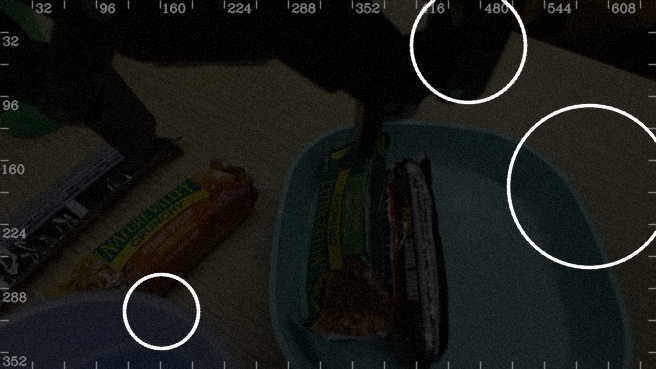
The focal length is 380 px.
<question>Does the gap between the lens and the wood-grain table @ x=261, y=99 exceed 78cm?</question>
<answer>no</answer>
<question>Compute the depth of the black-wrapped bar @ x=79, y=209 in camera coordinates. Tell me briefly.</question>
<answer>From the lens, the black-wrapped bar @ x=79, y=209 is about 23.3cm away.</answer>
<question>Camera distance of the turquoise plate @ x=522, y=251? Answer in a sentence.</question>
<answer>The camera sees the turquoise plate @ x=522, y=251 at a depth of 24.5cm.</answer>
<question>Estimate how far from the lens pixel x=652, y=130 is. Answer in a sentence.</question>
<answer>From the look of it, pixel x=652, y=130 is 31.5cm from the camera.</answer>
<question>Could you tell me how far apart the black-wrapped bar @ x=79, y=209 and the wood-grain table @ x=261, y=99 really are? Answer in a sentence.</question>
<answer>The direct distance between the black-wrapped bar @ x=79, y=209 and the wood-grain table @ x=261, y=99 works out to 15.7cm.</answer>
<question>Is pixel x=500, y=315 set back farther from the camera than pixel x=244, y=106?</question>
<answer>no</answer>
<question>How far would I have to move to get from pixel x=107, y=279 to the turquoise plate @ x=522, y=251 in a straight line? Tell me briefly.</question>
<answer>distance from pixel x=107, y=279 to the turquoise plate @ x=522, y=251 is roughly 24.9cm</answer>
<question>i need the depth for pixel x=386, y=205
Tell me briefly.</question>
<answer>The camera is separated from pixel x=386, y=205 by 22.9cm.</answer>
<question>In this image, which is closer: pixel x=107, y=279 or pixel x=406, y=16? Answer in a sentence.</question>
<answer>Between pixel x=107, y=279 and pixel x=406, y=16, the lens is nearest to pixel x=107, y=279.</answer>
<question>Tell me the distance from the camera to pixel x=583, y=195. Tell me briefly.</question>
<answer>The z-distance from the camera to pixel x=583, y=195 is 27.5cm.</answer>
